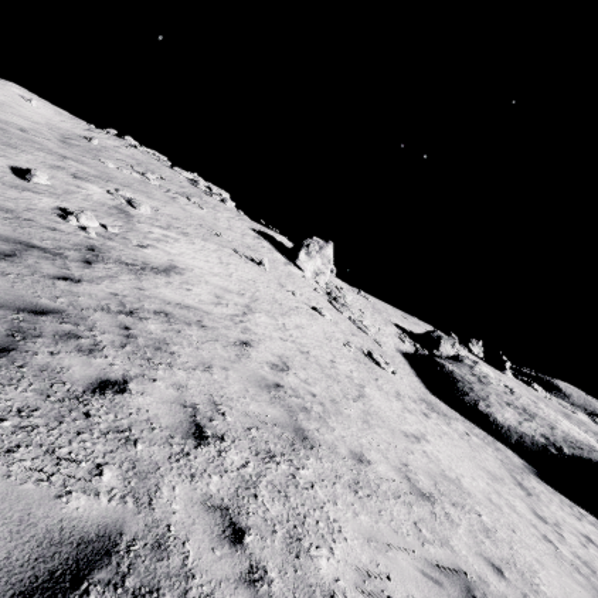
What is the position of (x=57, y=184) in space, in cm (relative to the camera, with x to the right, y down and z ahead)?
(-906, -428, 1589)

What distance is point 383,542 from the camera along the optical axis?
5.04m

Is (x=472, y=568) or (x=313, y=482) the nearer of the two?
(x=313, y=482)

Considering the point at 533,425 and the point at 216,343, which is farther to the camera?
the point at 533,425

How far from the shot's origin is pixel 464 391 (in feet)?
86.8

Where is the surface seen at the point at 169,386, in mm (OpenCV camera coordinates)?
(-1599, 1040, 5562)

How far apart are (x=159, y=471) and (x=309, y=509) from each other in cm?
165

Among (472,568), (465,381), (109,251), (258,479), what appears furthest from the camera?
(465,381)

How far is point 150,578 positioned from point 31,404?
1.83 meters

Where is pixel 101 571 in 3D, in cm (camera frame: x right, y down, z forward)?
(-114, 154, 269)

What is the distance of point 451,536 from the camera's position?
6.38 meters

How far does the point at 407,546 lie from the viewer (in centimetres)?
529

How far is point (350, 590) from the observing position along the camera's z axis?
153 inches

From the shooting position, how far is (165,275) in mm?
13103

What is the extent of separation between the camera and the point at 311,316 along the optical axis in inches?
875

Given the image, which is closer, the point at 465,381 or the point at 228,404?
the point at 228,404

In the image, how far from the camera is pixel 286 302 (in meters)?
21.5

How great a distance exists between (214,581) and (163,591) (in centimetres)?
39

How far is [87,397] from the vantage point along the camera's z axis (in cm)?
433

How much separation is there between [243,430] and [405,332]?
38.1 m

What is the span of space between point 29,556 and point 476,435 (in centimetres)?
2129

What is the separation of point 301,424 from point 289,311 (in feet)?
43.1

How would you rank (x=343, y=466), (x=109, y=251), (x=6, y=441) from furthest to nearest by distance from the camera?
1. (x=109, y=251)
2. (x=343, y=466)
3. (x=6, y=441)
